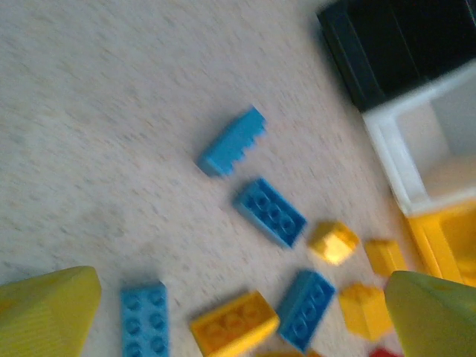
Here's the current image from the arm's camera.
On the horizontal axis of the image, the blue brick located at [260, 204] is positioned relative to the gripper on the right.
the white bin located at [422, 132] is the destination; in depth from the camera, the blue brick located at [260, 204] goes farther
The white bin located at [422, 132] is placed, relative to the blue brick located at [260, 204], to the right in this shot.
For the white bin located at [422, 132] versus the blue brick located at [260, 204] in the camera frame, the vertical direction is up.
